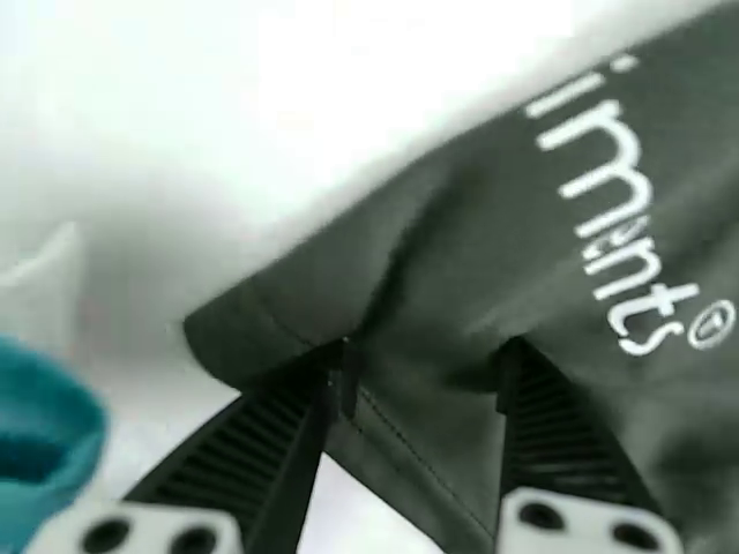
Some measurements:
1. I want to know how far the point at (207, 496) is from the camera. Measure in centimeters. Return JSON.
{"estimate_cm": 8.2}
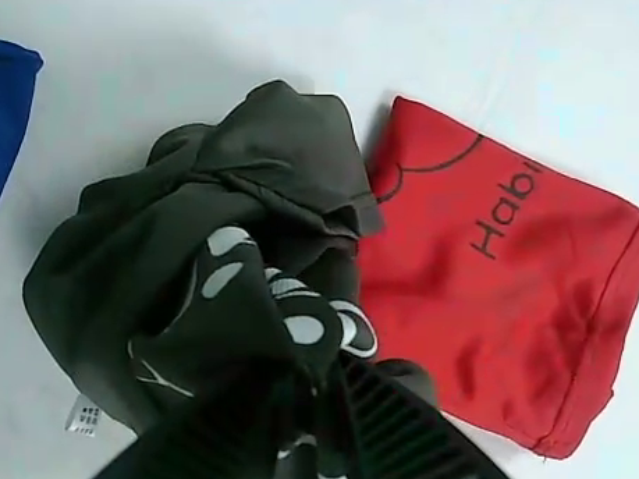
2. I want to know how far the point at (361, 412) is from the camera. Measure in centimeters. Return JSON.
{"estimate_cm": 11.0}
